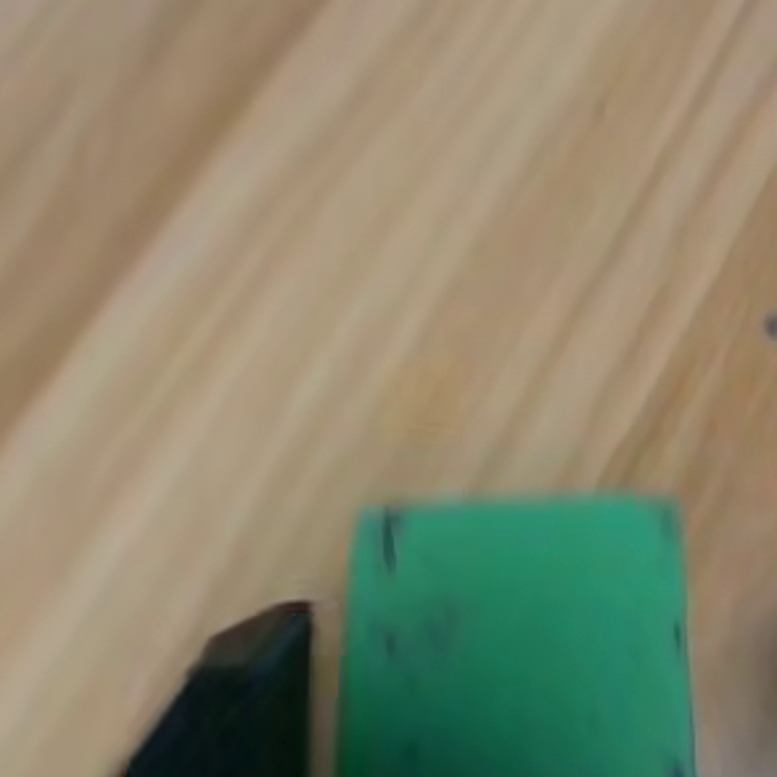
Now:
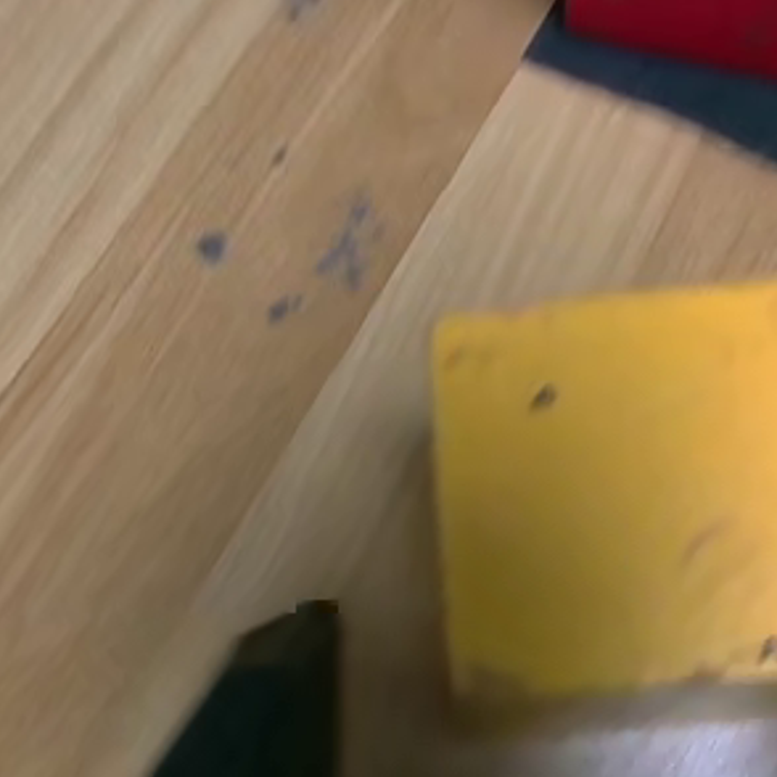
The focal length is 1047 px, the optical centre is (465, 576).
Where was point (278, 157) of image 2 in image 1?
out of view
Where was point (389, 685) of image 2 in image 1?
out of view
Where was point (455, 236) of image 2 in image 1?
out of view
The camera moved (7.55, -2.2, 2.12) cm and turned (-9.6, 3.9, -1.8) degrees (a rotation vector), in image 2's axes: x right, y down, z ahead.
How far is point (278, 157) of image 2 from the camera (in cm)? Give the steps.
Same point in image 1: out of view, so can't triangulate
Estimated depth ≈ 14.5 cm
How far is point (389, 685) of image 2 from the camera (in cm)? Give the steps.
Same point in image 1: out of view, so can't triangulate
Estimated depth ≈ 12.7 cm
